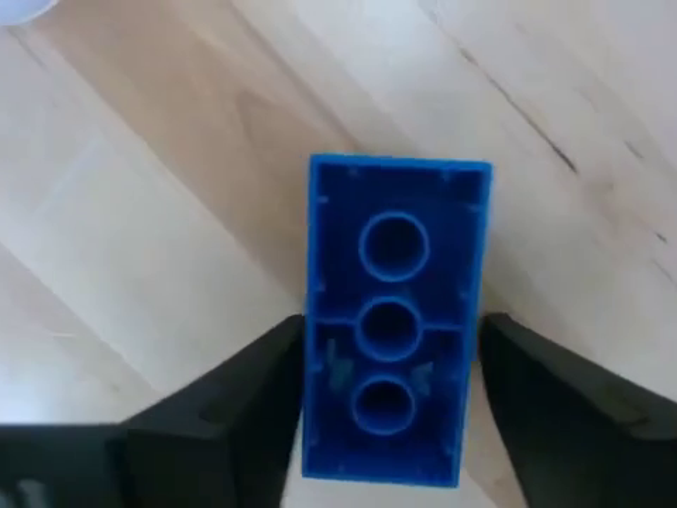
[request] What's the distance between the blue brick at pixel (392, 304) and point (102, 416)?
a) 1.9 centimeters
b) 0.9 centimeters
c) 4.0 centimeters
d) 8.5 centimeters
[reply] d)
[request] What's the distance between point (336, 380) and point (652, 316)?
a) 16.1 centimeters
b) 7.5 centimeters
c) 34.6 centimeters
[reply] b)
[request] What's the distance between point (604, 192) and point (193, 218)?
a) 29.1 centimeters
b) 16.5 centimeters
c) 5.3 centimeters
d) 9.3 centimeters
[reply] d)
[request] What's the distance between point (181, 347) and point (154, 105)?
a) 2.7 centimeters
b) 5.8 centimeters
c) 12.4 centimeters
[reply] b)
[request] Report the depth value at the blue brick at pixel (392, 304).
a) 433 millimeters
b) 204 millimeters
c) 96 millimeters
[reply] c)
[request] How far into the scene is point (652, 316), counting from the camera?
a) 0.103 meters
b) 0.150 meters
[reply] a)
